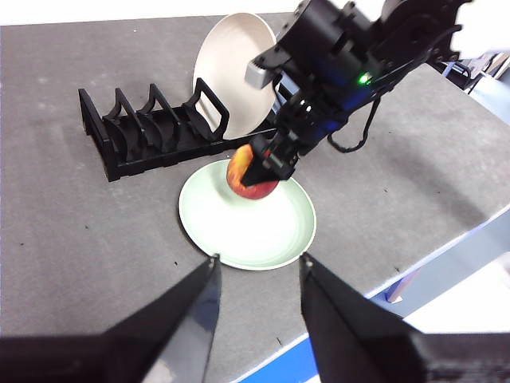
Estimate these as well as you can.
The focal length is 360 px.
How far is the green plate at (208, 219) in front of your fingers, counting only the gripper's forward direction? In cm, please. 35.5 centimetres
Is the gripper currently to the right of the apple, so that it must move left? (yes/no) yes
Estimate the left/right move needed to align the gripper with the green plate. In cm, please. 7.5 centimetres left
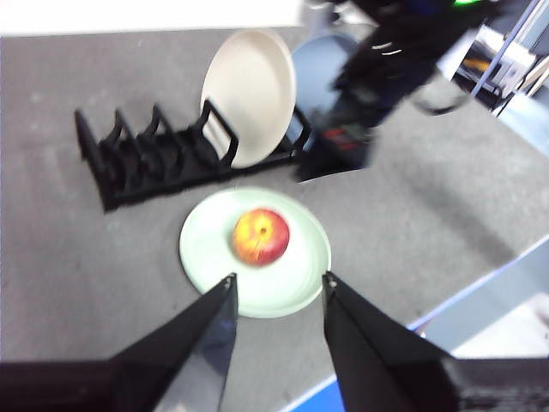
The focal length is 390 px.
How far is the apple in front of your fingers, counting only the gripper's forward direction? In cm, please. 31.6 centimetres
Is the gripper currently to the right of the plate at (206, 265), so that it must move left? (yes/no) yes
Estimate the left/right move needed to align the gripper with the apple. In cm, please. 2.3 centimetres left
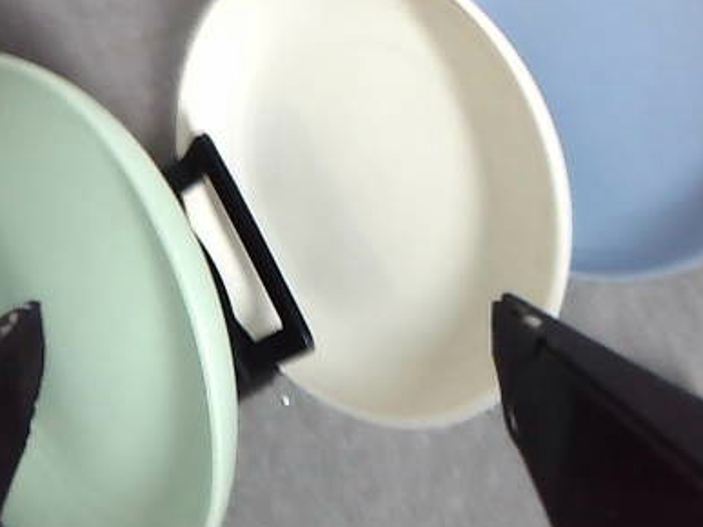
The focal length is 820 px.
How far is the green plate at (66, 311) in front of your fingers, counting only the gripper's forward direction? In cm, please. 15.4 centimetres
Is the gripper currently to the right of the green plate at (66, 311), so that it must move left? (yes/no) yes
